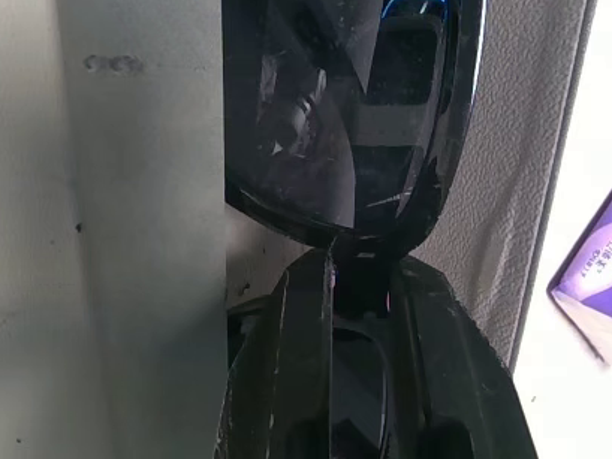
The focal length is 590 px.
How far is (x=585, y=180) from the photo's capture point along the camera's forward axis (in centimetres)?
23.5

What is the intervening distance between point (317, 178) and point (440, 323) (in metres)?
0.035

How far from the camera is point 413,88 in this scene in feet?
0.346

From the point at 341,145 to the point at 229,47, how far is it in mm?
27

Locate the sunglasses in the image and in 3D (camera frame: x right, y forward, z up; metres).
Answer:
[349, 90], at (0.008, 0.107, 0.025)

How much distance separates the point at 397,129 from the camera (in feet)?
0.354

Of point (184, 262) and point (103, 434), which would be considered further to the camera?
point (103, 434)

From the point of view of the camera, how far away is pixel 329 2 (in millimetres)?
102

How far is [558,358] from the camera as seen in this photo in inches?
11.21

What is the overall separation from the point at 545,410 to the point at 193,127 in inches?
10.57

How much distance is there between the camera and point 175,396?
0.116 m

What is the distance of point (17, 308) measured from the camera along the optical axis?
11.5 cm

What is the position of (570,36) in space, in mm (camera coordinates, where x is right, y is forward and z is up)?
(51, 113, 37)

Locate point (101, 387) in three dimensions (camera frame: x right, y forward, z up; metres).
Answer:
(-0.046, 0.133, -0.036)

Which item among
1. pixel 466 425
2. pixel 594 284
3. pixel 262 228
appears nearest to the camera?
pixel 466 425

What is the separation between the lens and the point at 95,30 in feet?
0.311

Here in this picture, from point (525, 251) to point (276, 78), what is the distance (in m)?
0.068

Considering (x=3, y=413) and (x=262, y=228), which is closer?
(x=3, y=413)
